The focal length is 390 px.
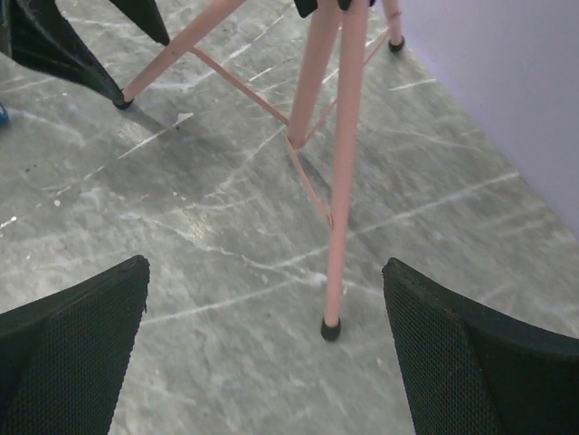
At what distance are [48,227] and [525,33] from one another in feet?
1.674

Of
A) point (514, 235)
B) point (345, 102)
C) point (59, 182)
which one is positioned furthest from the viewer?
point (514, 235)

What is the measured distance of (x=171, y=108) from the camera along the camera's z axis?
442 mm

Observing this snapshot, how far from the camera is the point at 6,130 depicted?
0.414 m

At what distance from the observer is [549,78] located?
0.385m

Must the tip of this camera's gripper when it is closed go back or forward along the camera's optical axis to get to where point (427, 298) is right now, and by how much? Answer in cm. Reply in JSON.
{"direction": "back", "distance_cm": 4.5}

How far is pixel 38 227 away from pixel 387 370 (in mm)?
383

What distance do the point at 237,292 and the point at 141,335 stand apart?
0.101 metres

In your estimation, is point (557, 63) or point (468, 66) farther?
point (468, 66)

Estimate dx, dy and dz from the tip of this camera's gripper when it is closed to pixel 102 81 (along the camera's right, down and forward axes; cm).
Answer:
(-13.1, -12.1, 14.2)

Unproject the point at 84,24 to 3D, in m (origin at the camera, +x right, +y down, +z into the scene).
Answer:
(-0.245, -0.231, 0.457)

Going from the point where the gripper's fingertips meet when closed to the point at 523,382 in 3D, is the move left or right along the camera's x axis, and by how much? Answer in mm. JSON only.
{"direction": "right", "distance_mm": 47}

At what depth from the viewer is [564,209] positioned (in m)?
0.453

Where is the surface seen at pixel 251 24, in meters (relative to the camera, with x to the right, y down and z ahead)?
(-0.047, -0.239, 0.481)

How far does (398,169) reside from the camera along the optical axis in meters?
0.452

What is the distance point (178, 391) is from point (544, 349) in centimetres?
36.7

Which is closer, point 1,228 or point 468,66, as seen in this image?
point 1,228

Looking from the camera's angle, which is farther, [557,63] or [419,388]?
[557,63]

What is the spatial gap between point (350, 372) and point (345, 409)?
0.034 metres

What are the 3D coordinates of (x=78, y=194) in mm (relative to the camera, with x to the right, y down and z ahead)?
(-223, -24, 406)

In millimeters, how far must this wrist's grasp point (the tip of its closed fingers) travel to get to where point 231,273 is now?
262

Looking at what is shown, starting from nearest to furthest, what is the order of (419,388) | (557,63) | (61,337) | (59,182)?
(61,337) < (419,388) < (557,63) < (59,182)

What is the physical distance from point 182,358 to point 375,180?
277mm

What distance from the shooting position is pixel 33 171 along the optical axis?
40.7cm

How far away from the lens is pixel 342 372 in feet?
1.280

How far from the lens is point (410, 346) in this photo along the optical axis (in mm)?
118

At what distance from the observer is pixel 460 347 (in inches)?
3.37
